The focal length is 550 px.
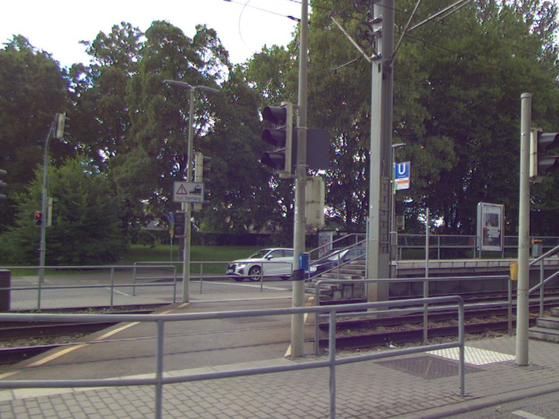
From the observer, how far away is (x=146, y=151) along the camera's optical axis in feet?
107

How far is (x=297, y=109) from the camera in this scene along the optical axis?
6.82m

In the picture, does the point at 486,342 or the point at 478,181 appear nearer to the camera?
the point at 486,342

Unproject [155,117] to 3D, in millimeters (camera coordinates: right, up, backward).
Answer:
(-7200, 5127, -32353)

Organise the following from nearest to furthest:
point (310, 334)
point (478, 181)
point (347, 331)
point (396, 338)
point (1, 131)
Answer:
point (310, 334) → point (396, 338) → point (347, 331) → point (1, 131) → point (478, 181)

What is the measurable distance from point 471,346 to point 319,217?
2.67m

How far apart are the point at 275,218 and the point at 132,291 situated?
26.3 m

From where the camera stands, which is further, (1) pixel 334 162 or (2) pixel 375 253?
(1) pixel 334 162

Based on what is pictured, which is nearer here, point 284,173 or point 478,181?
point 284,173

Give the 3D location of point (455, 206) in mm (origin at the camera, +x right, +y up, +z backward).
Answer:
(12419, 212, -38106)

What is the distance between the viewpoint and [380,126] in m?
12.3

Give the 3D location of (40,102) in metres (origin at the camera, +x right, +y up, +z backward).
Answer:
(-17.26, 7.40, -40.64)

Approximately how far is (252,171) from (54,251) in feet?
39.9

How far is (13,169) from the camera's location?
39.9 m

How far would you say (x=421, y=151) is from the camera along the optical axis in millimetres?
32663

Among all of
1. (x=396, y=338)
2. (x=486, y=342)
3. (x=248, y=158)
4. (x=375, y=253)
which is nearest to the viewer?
(x=486, y=342)

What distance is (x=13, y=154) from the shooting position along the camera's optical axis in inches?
1639

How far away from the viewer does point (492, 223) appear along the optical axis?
22447mm

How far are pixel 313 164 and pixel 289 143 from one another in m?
0.41

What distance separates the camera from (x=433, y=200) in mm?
37838

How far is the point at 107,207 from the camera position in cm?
2989

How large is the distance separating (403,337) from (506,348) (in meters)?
2.17

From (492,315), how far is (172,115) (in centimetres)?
2413
